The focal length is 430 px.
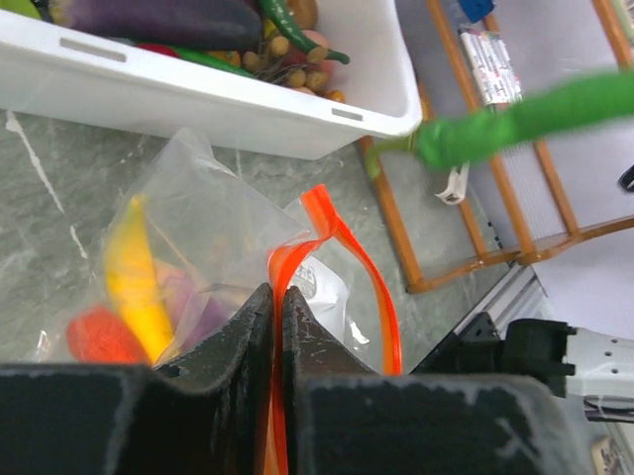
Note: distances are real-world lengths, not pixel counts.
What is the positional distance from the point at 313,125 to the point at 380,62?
0.134 metres

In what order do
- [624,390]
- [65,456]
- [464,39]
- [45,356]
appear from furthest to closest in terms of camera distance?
1. [464,39]
2. [624,390]
3. [45,356]
4. [65,456]

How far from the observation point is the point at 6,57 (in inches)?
10.33

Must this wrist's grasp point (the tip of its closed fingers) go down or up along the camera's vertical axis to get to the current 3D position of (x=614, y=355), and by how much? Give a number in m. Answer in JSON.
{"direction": "down", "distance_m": 0.106}

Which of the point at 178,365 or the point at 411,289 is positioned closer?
the point at 178,365

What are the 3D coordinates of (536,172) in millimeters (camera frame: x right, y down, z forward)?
(274, -81, 547)

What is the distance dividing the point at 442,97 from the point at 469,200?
0.181 m

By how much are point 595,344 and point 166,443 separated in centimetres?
54.7

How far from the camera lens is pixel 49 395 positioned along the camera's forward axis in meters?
0.032

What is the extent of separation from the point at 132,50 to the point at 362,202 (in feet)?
1.184

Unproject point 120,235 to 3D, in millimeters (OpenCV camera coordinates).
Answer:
(-177, -2, 375)

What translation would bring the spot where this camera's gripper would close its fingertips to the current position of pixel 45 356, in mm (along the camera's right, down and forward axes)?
(-198, 74, 170)

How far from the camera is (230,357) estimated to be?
0.267 ft

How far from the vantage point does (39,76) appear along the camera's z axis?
0.287 metres

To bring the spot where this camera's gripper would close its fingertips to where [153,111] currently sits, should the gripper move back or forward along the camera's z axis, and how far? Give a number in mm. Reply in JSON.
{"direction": "forward", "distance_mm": 206}

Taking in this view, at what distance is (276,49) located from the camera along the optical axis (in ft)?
1.487

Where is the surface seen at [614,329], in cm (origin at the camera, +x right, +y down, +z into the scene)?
(50.0, 15.4, 73.5)

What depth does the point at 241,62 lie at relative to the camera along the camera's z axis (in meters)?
0.443

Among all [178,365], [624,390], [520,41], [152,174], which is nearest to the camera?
[178,365]

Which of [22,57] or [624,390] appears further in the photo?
[624,390]

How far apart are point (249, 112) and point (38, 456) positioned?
36.0 centimetres

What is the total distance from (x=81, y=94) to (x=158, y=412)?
35.0 centimetres

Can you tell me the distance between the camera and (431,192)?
2.195 feet

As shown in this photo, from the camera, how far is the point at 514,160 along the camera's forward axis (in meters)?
0.526

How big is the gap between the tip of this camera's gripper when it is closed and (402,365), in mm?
436

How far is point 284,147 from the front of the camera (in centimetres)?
47.2

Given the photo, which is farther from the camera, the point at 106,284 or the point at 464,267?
the point at 464,267
